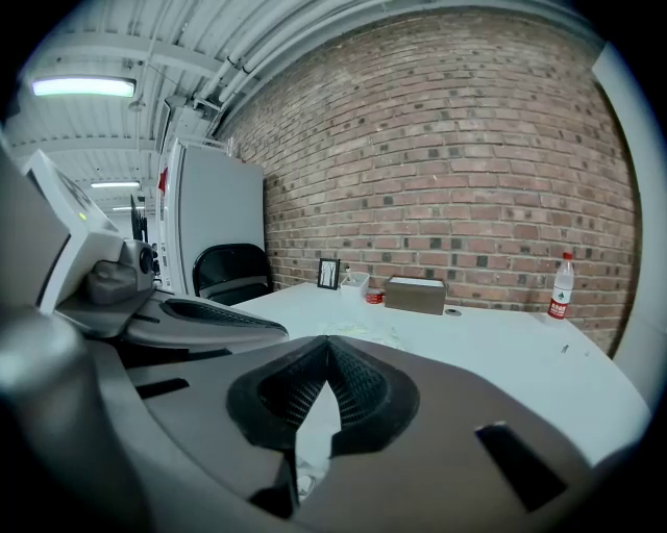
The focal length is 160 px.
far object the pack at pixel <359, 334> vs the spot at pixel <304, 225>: the spot at pixel <304, 225>
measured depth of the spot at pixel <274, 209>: 967 millimetres
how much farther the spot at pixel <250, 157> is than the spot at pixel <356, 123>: 474 millimetres
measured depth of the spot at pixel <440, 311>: 432 millimetres
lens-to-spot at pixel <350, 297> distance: 607 millimetres
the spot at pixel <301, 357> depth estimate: 75 millimetres
